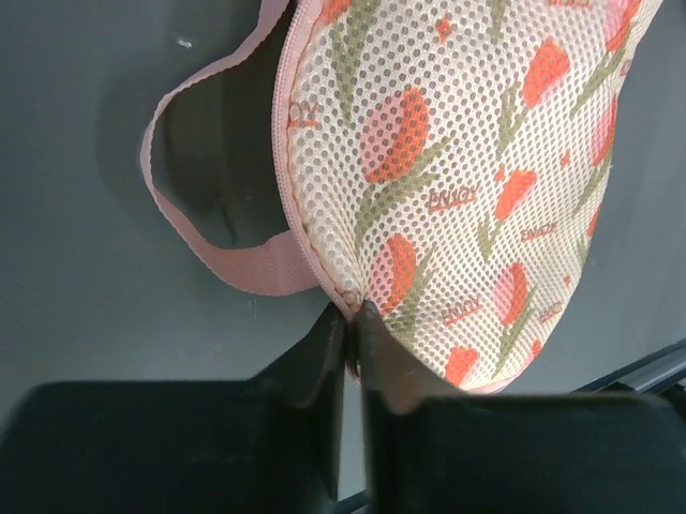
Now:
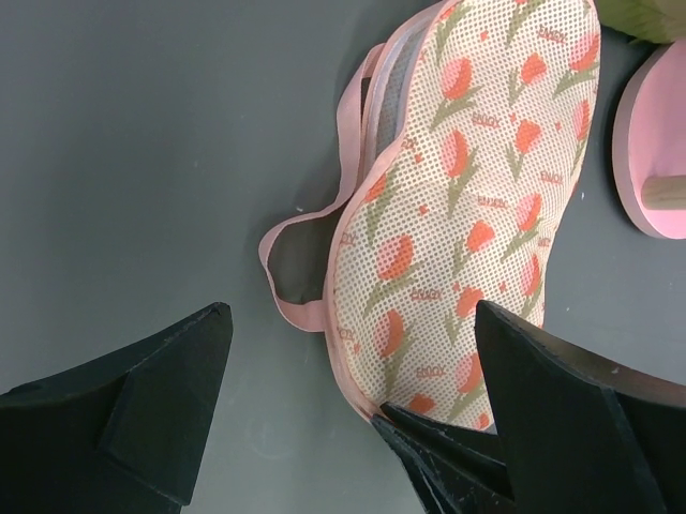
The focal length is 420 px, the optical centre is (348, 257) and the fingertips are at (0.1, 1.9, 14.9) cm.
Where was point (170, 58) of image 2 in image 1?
out of view
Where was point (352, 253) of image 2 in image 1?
[317, 144]
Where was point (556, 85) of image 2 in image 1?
out of view
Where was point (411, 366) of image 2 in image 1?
[432, 313]
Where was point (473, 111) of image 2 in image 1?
out of view
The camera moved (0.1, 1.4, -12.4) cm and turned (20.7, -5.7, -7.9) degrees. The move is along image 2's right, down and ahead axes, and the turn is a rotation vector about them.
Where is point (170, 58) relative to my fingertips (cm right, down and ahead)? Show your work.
In image 1: out of view, so can't triangulate
Estimated depth ~ 23.1 cm
Right of the camera ~ -9.9 cm
Down from the camera ~ -11.1 cm
Offset = (right, down, depth) - fingertips = (-9.9, -11.1, 23.1) - (0.1, 1.9, 14.9) = (-10.0, -13.0, 8.2) cm
Between the fingers? no
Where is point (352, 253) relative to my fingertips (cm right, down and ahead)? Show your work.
In image 1: (317, 144)
Lens distortion: small
Without the rotation = (317, 144) rotated by (-20.7, 5.7, 7.9) degrees = (364, 298)
Disparity in y = 298 - 253 = 45 px
Pixels from centre = 298 - 257 = 41 px
Depth = (focal length * move down - pixels from centre * move ahead) / disparity = (420 * 1.4 - 41 * (-12.4)) / 45 = (588 - (-508.4)) / 45 = 1096.4 / 45 = 24.4 cm
Right of the camera = (x - centre x) * depth / focal length = (352 - 348) * 24.4 / 420 = 0.2 cm
Down from the camera = (y - centre y) * depth / focal length = (253 - 257) * 24.4 / 420 = -0.2 cm
Offset = (right, down, depth) - fingertips = (0.2, -0.2, 24.4) - (0.1, 1.9, 14.9) = (0.1, -2.1, 9.5) cm
Between the fingers? no
